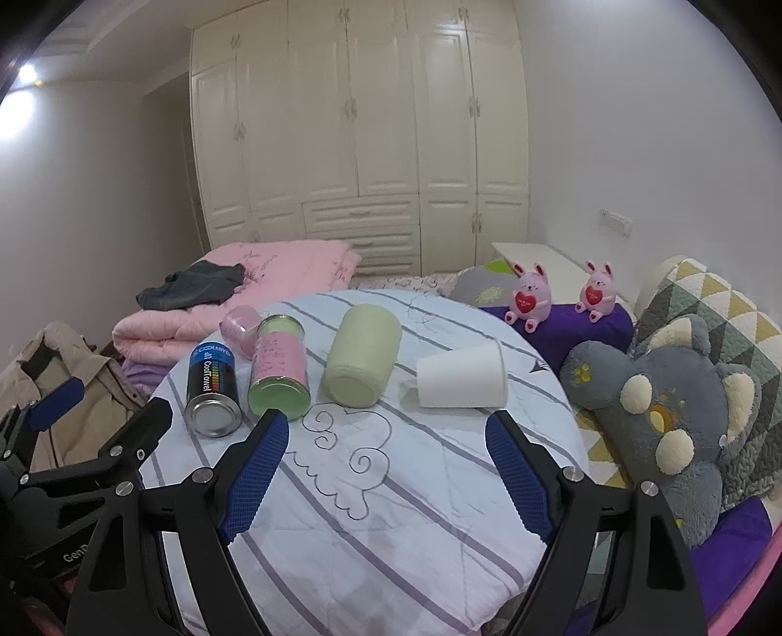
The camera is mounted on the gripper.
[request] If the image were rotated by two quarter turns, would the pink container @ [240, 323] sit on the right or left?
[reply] right
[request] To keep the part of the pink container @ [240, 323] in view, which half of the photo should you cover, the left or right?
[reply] right
